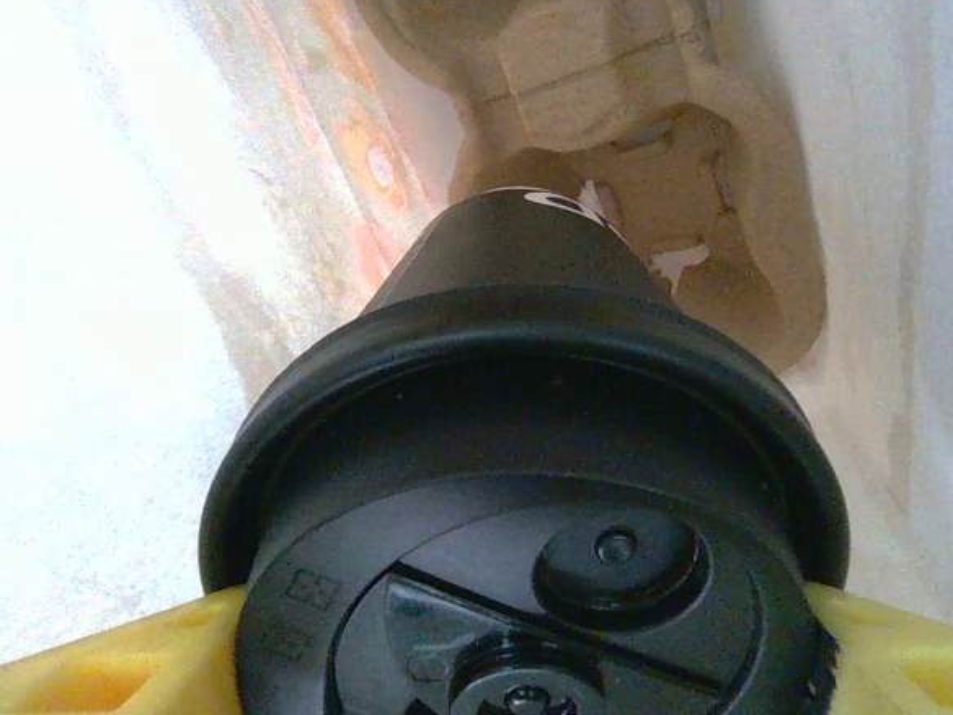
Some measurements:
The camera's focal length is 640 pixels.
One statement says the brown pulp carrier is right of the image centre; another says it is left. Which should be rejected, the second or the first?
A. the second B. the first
A
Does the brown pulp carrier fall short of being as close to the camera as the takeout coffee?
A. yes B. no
A
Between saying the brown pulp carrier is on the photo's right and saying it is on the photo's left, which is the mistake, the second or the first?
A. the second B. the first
A
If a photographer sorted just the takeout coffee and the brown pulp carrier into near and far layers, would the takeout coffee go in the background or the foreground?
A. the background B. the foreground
B
